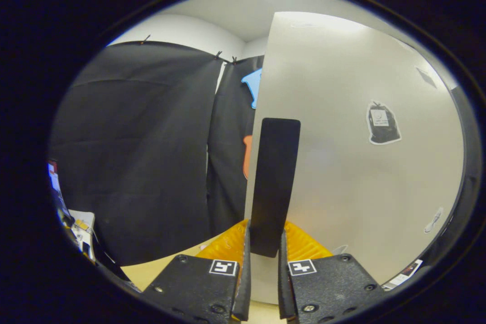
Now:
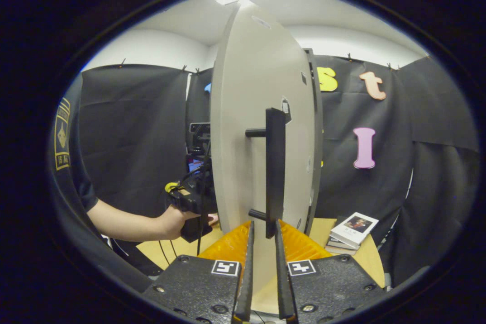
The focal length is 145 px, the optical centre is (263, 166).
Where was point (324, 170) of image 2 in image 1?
hidden
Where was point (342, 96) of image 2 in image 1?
hidden
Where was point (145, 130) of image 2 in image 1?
[159, 122]
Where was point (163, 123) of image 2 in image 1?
[181, 116]
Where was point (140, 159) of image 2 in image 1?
[147, 153]
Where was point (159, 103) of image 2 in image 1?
[180, 94]
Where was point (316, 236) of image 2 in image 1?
hidden
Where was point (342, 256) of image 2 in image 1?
on the gripper
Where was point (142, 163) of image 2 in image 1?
[148, 158]
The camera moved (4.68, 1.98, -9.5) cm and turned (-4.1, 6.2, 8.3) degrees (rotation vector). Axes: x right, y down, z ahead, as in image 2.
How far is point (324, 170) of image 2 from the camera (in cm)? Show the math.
Same point in image 1: hidden, so can't triangulate
Depth by eye ≈ 87.7 cm
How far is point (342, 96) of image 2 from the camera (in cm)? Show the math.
Same point in image 1: hidden, so can't triangulate
Depth by eye ≈ 78.4 cm
